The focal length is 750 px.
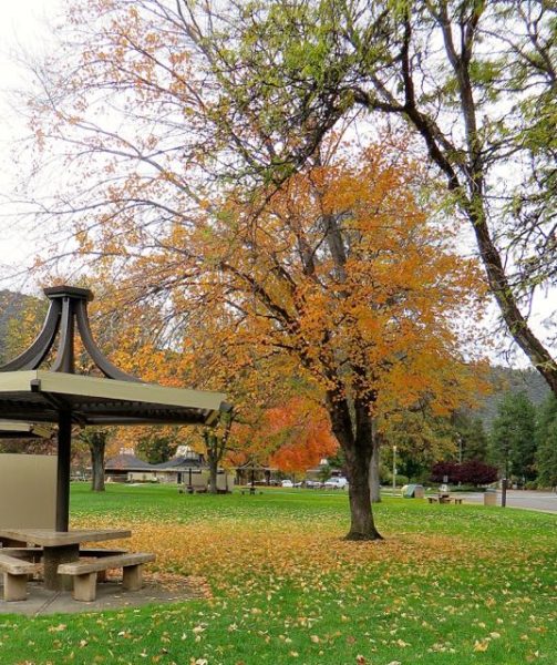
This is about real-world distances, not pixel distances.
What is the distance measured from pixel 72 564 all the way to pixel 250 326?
6.51m

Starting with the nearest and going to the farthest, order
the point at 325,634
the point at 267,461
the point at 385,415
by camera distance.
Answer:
the point at 325,634 → the point at 385,415 → the point at 267,461

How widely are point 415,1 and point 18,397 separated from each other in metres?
6.09

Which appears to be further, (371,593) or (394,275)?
(394,275)

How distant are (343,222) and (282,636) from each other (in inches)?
363

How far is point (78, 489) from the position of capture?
43.7 m

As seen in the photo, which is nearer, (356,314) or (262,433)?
(356,314)

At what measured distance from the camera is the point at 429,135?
1068cm

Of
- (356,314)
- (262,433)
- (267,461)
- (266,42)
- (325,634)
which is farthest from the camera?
(267,461)

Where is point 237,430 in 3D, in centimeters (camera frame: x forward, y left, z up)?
(3506, 191, -457)

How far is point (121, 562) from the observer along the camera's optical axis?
28.6 ft

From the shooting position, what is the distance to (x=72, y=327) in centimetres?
935

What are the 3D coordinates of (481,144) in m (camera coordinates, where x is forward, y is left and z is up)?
(9.48, -2.56, 2.37)

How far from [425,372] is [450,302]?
4.59 ft

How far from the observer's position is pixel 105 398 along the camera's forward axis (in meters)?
7.89

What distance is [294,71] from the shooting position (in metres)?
7.93

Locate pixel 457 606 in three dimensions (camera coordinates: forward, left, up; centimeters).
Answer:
(809, -193, -295)

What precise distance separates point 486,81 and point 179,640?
8.03 m

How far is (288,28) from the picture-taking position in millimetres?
7859

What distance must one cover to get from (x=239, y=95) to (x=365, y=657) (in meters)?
5.78

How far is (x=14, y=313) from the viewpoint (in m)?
16.3

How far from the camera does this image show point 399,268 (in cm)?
1284

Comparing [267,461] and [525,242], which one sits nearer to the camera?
[525,242]
